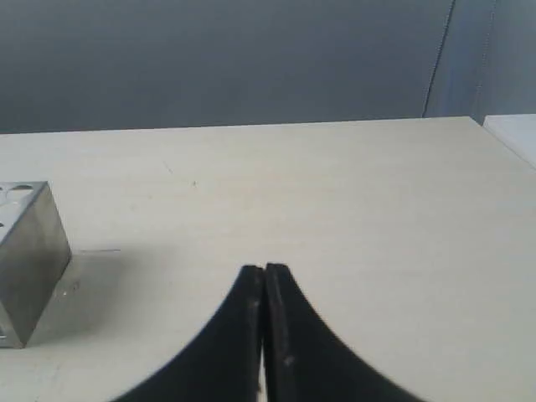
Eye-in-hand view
The side-to-side move that centers the gripper on the rack near [29, 260] is 7 inches left.
The axial distance from the jaws to the rack near [29, 260] is 8 inches.
